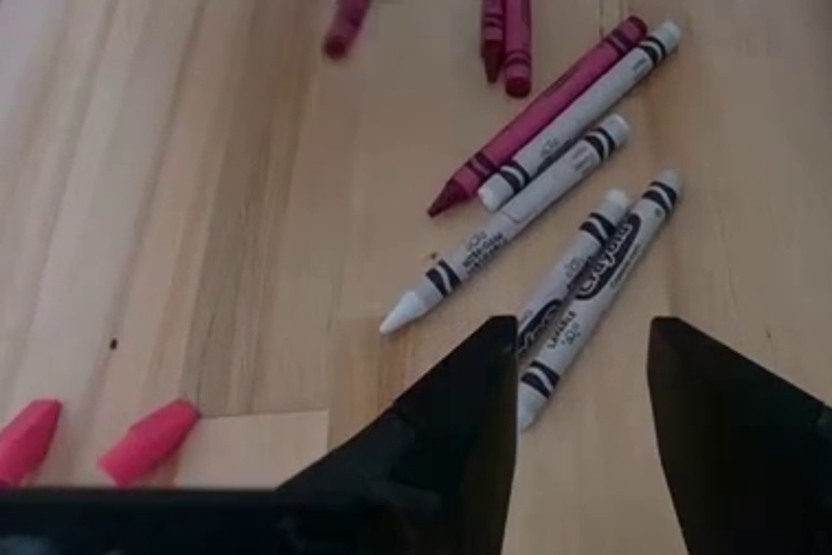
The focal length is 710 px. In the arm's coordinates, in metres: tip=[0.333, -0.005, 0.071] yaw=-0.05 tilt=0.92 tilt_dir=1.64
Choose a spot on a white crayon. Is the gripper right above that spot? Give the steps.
White crayon: at (600, 143)
Spot straight below the gripper: (617, 469)
Error right in the picture ≈ 0.001 m
Error up in the picture ≈ 0.090 m
Picture right, in the arm's axes = (cos(yaw), sin(yaw)) = (cos(-0.05), sin(-0.05)) = (0.999, -0.050)
Picture up, in the arm's axes = (-sin(yaw), cos(yaw)) = (0.050, 0.999)
Move = error right × picture right + error up × picture up = 0.001 × (0.999, -0.050) + 0.090 × (0.050, 0.999) = (0.005, 0.090) m
New position = tip + move = (0.333, -0.005) + (0.005, 0.090) = (0.338, 0.085) m
Length of the move = √(0.005² + 0.090²) = 0.090 m
Lined up (within 0.02 m)? 0.090 ≥ 0.02, so no
